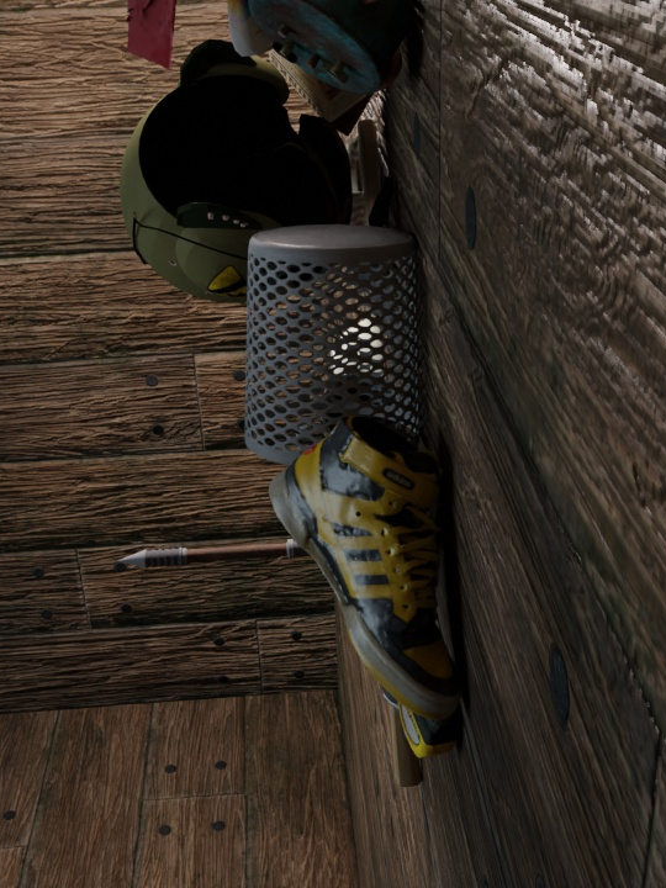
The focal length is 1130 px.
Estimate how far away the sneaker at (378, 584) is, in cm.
86.2
